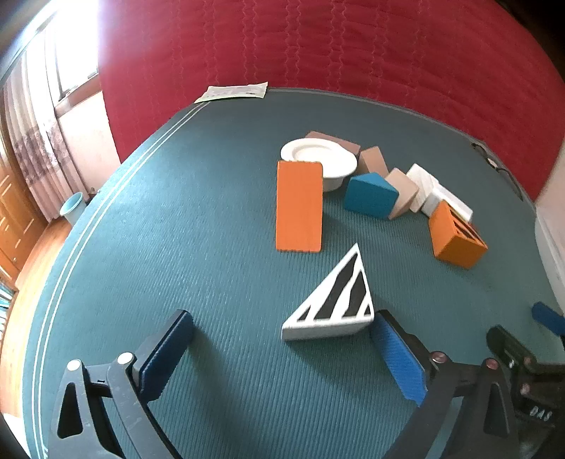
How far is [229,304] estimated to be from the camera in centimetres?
12.0

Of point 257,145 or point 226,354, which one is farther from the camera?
point 257,145

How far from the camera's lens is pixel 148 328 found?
0.349 feet

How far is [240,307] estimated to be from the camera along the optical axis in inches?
4.68

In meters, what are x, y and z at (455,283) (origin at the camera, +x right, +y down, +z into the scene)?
(0.131, 0.027, 0.129)

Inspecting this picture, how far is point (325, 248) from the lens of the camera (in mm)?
145

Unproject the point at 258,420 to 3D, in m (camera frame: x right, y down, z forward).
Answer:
(-0.013, 0.084, 0.082)

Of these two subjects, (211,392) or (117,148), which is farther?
(117,148)

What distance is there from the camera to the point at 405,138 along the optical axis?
273mm

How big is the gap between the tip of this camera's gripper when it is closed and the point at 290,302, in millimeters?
10

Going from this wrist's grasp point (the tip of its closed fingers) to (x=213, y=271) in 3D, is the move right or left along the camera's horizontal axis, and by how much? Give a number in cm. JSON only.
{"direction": "left", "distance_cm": 4.5}

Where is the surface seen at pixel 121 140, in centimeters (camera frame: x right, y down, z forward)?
(-58.0, -38.4, 53.9)

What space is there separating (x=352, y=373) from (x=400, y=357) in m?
0.035

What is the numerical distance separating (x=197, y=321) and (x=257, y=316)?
0.115 feet

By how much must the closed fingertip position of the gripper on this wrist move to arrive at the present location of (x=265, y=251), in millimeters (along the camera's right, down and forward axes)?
(-13, -33, 12)

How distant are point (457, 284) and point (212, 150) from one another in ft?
0.897

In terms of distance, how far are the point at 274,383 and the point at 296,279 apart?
6.3cm

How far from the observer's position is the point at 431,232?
155 millimetres

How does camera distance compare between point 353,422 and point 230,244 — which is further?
point 230,244

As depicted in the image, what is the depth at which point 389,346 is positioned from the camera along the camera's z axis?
8.5cm

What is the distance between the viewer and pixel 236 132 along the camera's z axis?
0.250 m

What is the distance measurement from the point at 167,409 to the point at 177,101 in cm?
65.4

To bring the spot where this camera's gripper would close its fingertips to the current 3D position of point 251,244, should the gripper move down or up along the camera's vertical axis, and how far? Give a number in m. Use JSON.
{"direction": "up", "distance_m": 0.038}

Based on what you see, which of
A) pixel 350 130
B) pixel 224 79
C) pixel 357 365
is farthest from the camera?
pixel 224 79

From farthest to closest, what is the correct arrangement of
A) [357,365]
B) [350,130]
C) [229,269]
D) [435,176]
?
[350,130] → [435,176] → [229,269] → [357,365]

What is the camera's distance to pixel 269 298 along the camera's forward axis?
123mm

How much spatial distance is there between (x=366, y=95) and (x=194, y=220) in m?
0.500
